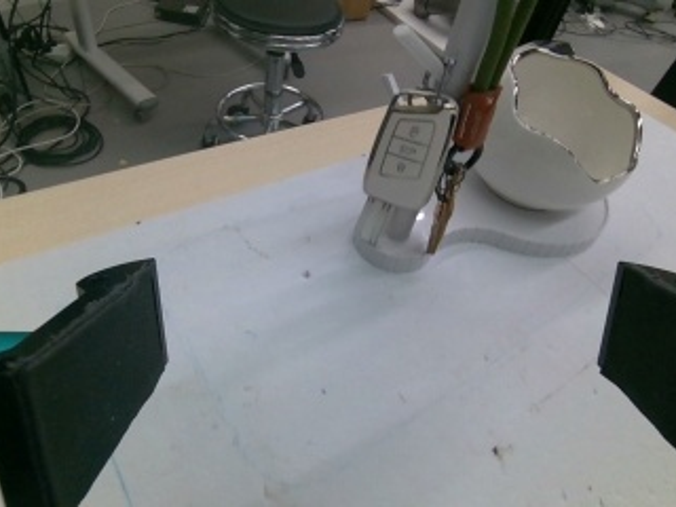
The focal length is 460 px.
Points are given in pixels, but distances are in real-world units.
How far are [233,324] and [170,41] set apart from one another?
192.6cm

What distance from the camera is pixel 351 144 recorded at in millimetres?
455

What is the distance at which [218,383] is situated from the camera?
0.812 feet

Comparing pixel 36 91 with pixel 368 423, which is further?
pixel 36 91

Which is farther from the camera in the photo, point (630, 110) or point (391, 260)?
point (630, 110)

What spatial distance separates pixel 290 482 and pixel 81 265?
18.4cm

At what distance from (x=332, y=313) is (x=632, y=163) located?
0.258m

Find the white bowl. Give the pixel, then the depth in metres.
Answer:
(565,127), 0.393 metres

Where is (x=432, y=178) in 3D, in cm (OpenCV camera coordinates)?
(5.3, -4.2, 25.7)

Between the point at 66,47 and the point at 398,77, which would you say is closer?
the point at 66,47

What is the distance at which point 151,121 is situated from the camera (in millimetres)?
1465

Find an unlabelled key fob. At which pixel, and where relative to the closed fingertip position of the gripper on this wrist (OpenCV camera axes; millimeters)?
(406, 148), offset (28, -64, 139)

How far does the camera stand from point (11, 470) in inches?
2.15

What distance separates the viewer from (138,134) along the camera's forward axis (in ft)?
4.623

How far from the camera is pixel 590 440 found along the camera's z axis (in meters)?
0.262

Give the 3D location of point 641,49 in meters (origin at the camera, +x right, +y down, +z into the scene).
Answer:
(1.706, -1.148, 2.560)

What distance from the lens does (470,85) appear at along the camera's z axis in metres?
0.236

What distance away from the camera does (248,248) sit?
317 millimetres

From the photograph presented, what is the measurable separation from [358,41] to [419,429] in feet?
7.166
